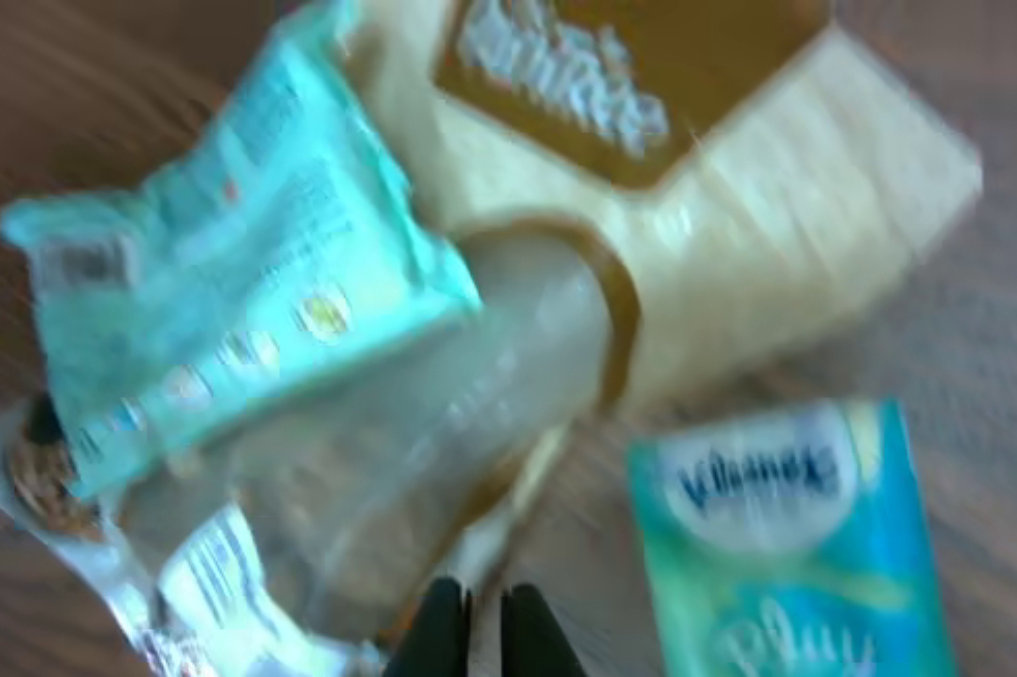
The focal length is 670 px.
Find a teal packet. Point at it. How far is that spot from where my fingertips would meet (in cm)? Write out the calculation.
Where the fingertips would meet: at (504, 616), depth: about 9.5 cm
Teal packet: at (775, 495), depth: about 12.2 cm
Ahead = object depth - fingertip depth = 12.2 - 9.5 = 2.7 cm
Right of the fingertips: about 5.0 cm
Down from the fingertips: about -1.2 cm
Straight-line distance = sqrt(ahead^2 + right^2 + down^2) = sqrt(2.7^2 + 5.0^2 + (-1.2)^2) = 5.8 cm
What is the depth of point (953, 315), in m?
0.138
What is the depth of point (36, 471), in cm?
18.2
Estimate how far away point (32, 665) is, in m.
0.227
